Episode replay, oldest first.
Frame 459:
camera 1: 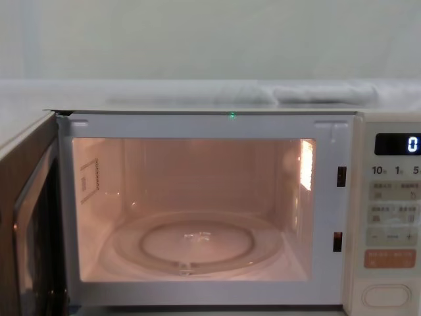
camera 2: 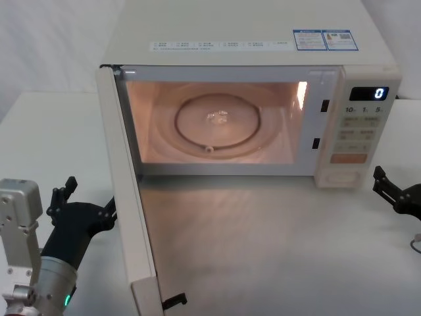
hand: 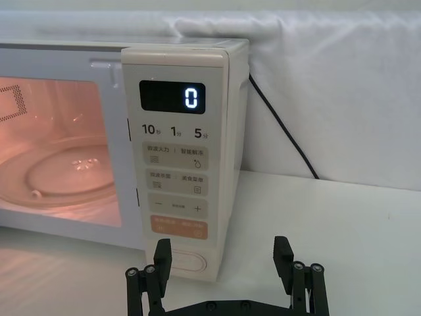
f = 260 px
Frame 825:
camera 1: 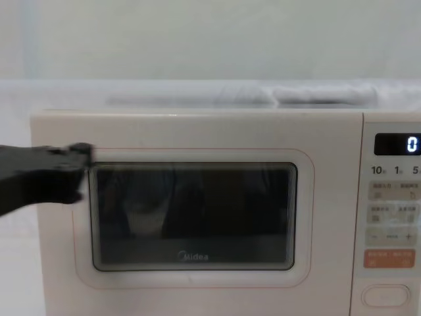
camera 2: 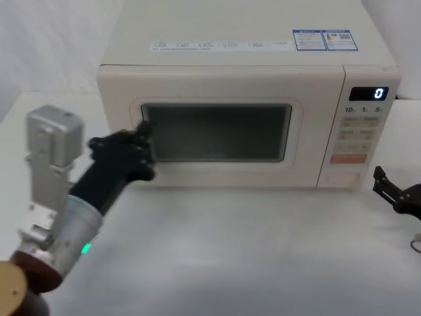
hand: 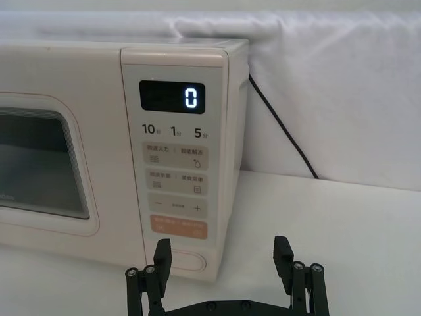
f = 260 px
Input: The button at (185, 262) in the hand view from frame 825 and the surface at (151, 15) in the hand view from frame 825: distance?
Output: 41.0 centimetres
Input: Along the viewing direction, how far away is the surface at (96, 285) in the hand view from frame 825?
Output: 30.1 centimetres
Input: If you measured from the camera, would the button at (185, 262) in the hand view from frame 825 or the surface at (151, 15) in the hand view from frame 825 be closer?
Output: The button at (185, 262) in the hand view from frame 825
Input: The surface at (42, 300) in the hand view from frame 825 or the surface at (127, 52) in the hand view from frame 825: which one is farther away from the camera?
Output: The surface at (42, 300) in the hand view from frame 825
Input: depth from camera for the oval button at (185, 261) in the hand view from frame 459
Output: 28.0 centimetres
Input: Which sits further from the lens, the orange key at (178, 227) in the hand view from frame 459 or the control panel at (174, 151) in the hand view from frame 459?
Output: The orange key
